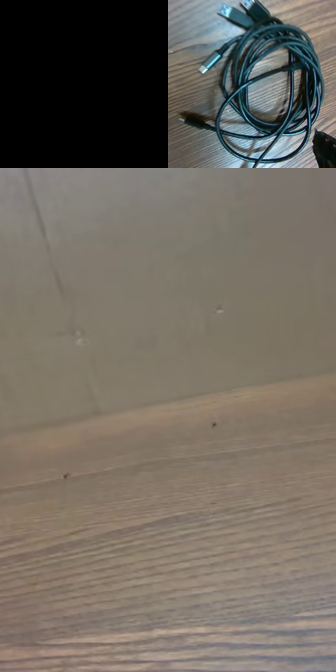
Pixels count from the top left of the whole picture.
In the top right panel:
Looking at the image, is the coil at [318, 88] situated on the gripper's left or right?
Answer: From what I can see, right.
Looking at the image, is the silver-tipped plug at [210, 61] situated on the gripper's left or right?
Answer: From what I can see, left.
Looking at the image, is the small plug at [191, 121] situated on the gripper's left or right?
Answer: From what I can see, left.
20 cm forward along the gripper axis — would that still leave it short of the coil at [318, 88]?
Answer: no
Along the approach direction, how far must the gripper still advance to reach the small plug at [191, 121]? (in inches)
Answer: The small plug at [191, 121]: 2.7 in.
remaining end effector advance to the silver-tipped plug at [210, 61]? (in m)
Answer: Around 0.092 m forward.
